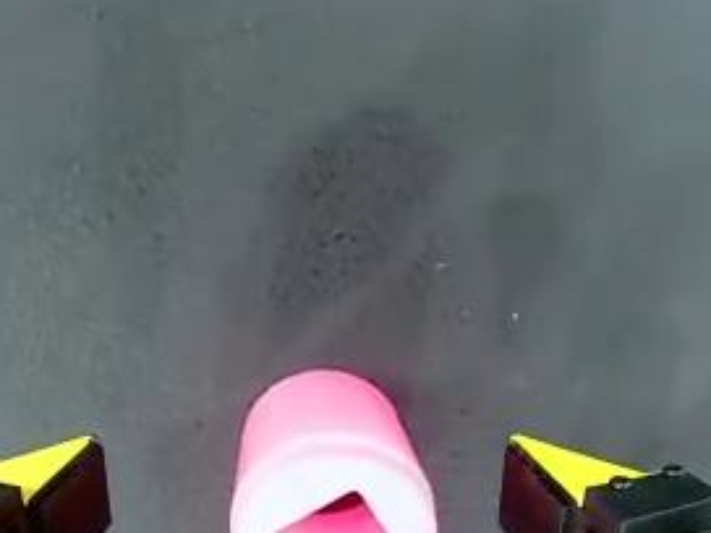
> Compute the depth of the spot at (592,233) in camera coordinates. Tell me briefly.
Close to 13.4 cm.
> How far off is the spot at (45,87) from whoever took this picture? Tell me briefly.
Roughly 12.3 cm from the viewpoint.
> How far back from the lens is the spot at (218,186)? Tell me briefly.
Estimated at 12.7 cm.
